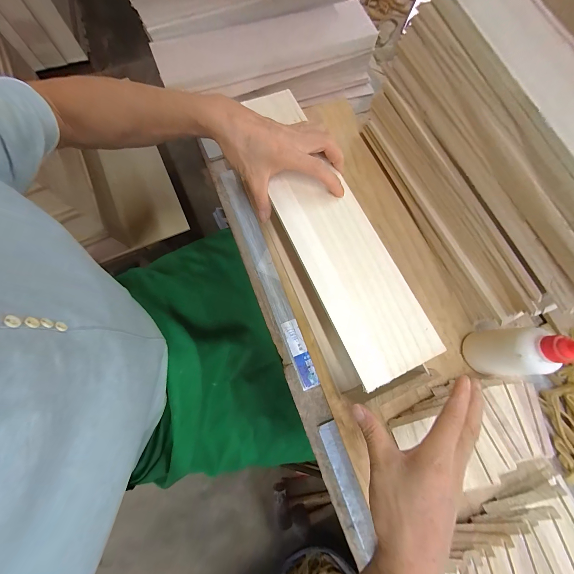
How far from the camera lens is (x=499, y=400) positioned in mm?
328

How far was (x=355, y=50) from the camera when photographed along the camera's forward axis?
45.5 centimetres

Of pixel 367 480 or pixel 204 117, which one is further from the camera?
pixel 367 480

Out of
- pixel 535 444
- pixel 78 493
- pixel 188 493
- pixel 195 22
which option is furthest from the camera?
pixel 188 493

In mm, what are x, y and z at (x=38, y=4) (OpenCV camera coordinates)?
(-1083, -1230, 1081)

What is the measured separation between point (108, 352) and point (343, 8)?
0.658 meters

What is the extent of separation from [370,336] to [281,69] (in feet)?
1.533

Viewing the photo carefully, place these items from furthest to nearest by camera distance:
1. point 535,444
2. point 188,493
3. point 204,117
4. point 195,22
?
1. point 188,493
2. point 195,22
3. point 535,444
4. point 204,117

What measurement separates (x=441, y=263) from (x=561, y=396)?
252 millimetres

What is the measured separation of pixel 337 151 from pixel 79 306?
306 mm

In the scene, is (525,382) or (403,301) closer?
(403,301)

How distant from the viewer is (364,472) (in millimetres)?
328

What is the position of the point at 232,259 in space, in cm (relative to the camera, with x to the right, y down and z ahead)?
(-11.7, -6.0, 53.6)

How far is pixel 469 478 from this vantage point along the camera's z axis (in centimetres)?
30.4

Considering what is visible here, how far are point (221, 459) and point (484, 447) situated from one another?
1.207ft

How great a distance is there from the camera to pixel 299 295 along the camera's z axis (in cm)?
38.4

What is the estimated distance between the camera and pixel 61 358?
0.179m

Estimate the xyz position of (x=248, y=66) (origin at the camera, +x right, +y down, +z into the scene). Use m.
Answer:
(-0.067, -0.380, 0.429)

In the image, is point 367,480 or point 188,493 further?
point 188,493

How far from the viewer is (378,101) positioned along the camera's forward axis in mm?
401

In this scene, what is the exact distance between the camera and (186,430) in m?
0.370

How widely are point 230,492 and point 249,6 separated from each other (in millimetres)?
1329

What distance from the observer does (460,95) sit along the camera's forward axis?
28.7 cm
